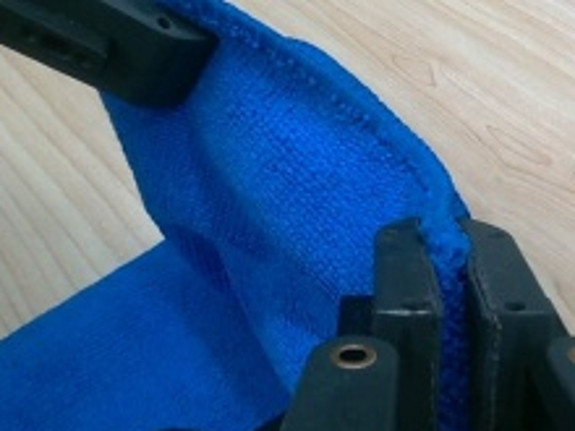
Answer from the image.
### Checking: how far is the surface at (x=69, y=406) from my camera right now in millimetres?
200

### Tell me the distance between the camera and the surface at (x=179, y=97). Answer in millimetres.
115

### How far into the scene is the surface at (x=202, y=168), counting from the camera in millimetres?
125

